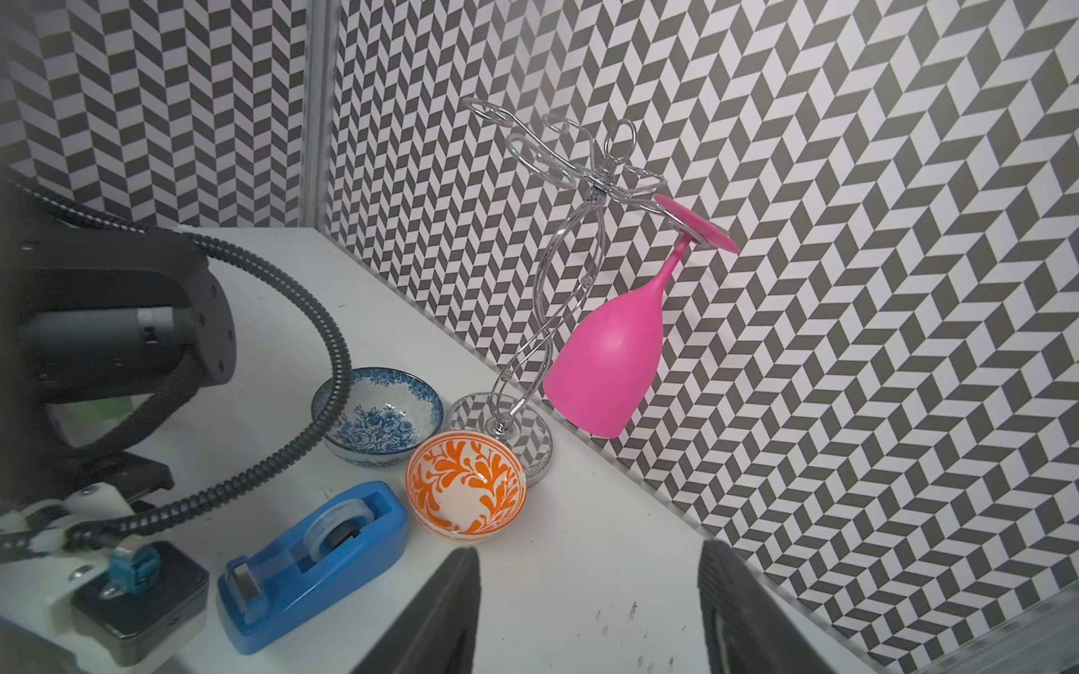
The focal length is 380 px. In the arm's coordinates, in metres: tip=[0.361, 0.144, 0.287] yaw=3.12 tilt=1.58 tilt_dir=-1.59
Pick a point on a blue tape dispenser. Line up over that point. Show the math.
Blue tape dispenser: at (315, 560)
Spot straight below the gripper: below the image
Offset right in the image ~ -0.108 m
Offset up in the image ~ 0.125 m
Image right, in the arm's axes = (cos(yaw), sin(yaw)) = (cos(3.12), sin(3.12)) = (-1.000, 0.022)
Image up, in the arm's axes = (-sin(yaw), cos(yaw)) = (-0.022, -1.000)
Move = offset right * image right + offset up * image up = -0.108 * (-1.000, 0.022) + 0.125 * (-0.022, -1.000) = (0.105, -0.127) m
Goal = tip + move = (0.361, 0.144) + (0.105, -0.127) = (0.466, 0.017) m
Distance to move = sqrt(0.105**2 + (-0.127)**2) = 0.165 m
Lined up to begin with (within 0.02 m)? 0.165 >= 0.02, so no
